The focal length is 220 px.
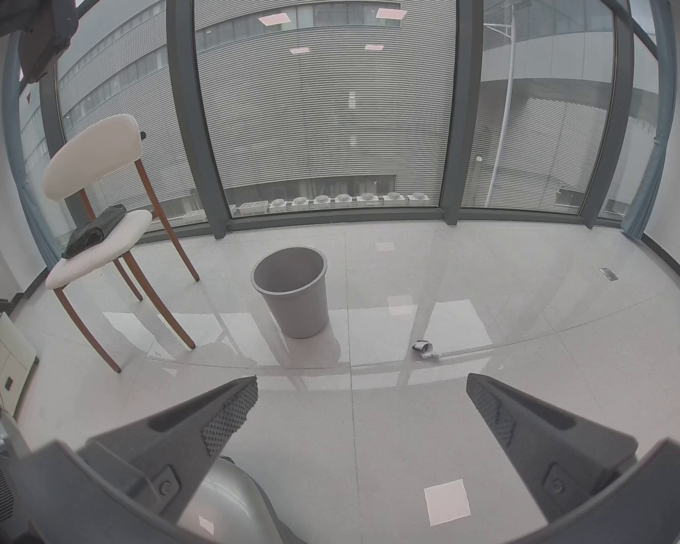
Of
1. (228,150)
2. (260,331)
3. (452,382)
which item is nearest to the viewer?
(452,382)

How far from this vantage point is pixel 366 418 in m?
0.503

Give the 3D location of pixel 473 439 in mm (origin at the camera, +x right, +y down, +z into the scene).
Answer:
(327, 425, 410)

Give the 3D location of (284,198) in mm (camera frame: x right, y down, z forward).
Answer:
(-352, -461, 1343)

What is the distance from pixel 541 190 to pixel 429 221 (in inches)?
37.56

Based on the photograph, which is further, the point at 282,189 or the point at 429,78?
the point at 282,189

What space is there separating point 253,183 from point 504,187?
1645 millimetres

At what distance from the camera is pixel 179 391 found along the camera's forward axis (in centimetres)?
57.3

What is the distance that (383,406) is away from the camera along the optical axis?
523mm

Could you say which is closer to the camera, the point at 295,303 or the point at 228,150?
the point at 295,303

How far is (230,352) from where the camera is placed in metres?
0.688

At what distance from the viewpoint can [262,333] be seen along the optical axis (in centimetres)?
74.6

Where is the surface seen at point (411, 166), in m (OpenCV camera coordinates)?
(0.417, -0.631, 1.193)

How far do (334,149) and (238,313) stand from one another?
0.982 meters

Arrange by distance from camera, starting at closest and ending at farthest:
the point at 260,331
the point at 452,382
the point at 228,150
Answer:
the point at 452,382
the point at 260,331
the point at 228,150

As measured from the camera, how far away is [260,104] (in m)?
0.996

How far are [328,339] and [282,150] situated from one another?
1060mm

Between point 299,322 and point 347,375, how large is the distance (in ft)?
0.688

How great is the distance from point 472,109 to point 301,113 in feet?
2.962

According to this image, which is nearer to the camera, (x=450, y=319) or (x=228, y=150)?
(x=450, y=319)

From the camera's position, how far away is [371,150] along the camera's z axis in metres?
1.154

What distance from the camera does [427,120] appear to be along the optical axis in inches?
40.23

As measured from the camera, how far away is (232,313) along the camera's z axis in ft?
2.711
